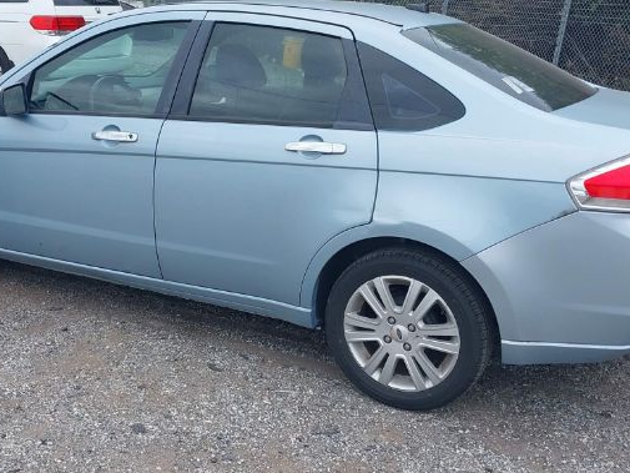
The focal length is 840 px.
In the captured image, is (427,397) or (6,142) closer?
(427,397)

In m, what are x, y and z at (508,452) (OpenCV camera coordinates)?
(0.78, 0.87, 3.49)

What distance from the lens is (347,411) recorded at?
3700mm

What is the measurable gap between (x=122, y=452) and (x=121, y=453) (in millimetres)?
11

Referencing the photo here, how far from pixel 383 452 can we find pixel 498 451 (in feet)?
1.55

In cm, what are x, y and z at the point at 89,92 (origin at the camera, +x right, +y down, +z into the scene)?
(-118, -75, 428)

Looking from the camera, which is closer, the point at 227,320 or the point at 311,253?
the point at 311,253

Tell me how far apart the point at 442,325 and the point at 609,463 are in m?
0.83

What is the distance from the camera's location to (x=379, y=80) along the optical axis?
11.9ft

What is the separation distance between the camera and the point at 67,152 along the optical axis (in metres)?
4.19

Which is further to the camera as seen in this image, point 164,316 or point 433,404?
point 164,316

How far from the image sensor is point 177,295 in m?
4.19

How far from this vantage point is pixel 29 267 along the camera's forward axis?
5.17m

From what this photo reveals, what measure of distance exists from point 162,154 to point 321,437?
150cm

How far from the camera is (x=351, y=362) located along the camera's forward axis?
12.4 feet

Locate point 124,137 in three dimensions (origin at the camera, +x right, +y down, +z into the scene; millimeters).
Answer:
(-937, -484, 4031)

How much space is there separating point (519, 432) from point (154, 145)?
2.09 metres

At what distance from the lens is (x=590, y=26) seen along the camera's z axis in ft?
36.7

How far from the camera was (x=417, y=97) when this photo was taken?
11.7 ft

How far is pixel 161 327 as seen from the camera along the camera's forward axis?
14.5ft

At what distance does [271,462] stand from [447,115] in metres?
1.57
